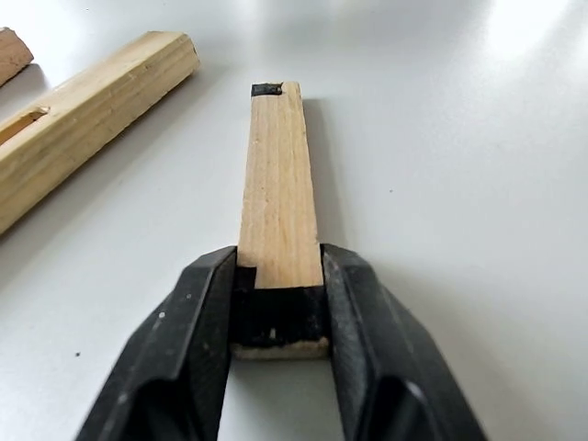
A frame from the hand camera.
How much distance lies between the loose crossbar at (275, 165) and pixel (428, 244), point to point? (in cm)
7.0 cm
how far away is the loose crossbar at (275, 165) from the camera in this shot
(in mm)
122 mm
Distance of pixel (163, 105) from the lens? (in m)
0.180 m
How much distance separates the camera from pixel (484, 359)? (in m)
0.080 m
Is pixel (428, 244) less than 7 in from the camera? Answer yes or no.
yes
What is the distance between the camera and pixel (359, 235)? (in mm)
110 mm
